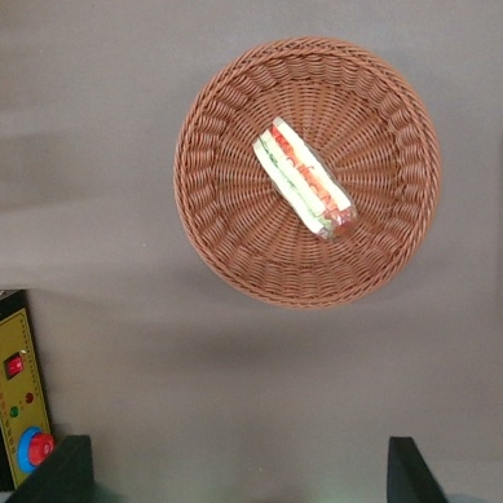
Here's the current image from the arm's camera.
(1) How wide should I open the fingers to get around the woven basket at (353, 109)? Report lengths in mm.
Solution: I'd estimate 289 mm.
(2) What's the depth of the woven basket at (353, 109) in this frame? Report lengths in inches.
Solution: Estimated at 22.3 in.
